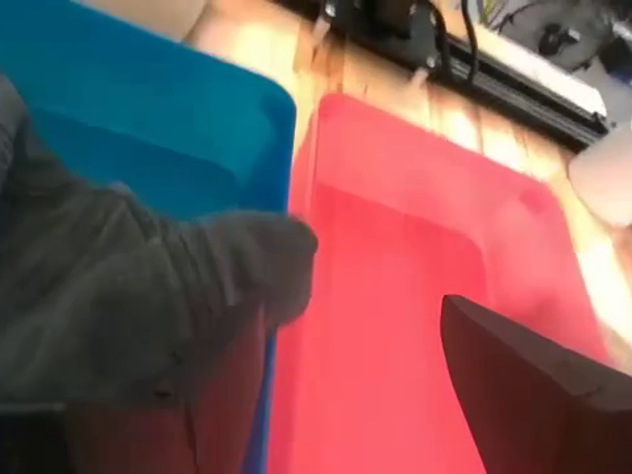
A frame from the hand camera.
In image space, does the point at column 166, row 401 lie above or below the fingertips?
In the image, the point at column 166, row 401 is below the fingertips.

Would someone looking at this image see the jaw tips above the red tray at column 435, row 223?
No.

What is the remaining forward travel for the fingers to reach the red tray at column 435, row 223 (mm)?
217 mm.

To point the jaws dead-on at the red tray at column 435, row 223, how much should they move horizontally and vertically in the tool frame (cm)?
The gripper should go 8.1 cm right and 4.9 cm down.

